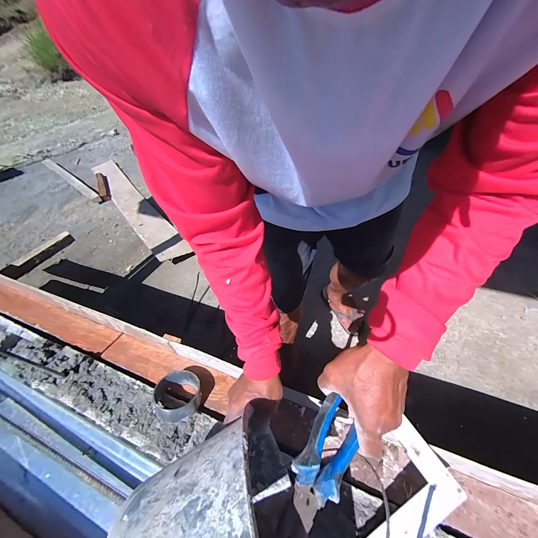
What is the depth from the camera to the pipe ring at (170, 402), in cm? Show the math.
Edge pixels: (177, 370), (177, 422)
True size parallel to the image plane ≈ 10.5 cm
Apparent size = 422 - 370 = 52 px
Focal length ≈ 250 px
Distance = focal length · true size / apparent size = 250 · 10.5 / 52 = 50.5 cm
